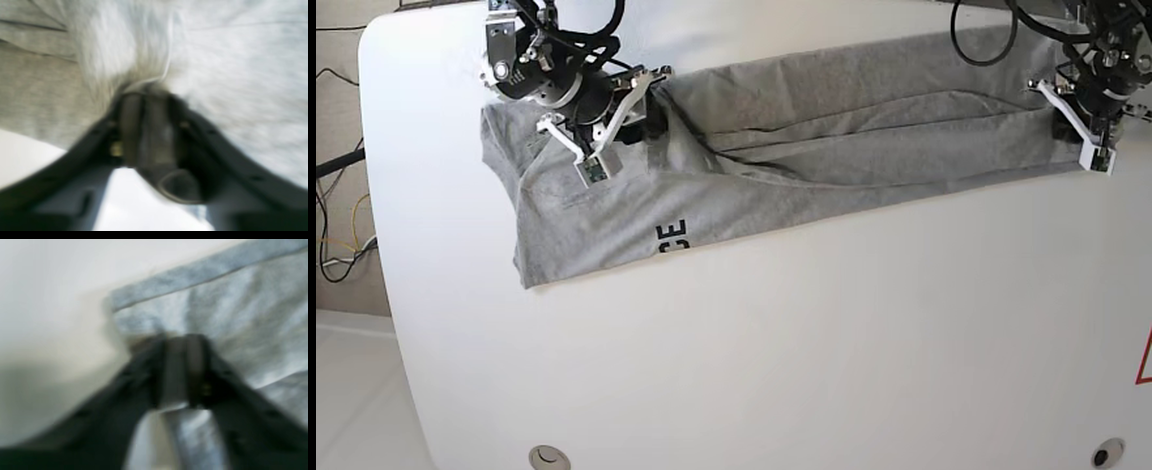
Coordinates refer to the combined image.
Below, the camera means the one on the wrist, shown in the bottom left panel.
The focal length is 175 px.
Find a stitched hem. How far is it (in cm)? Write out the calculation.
Position in the image: (212, 268)
Opposite edges: (219, 252), (226, 273)
Span in the image = sqrt((226 - 219)**2 + (273 - 252)**2) = 22 px
Physical span ~ 1.5 cm
Distance from the camera = focal length * physical span / span in the image = 175 * 1.5 / 22 = 11.9 cm
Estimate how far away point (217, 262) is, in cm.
11.7
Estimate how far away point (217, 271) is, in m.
0.121
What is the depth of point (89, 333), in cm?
13.7
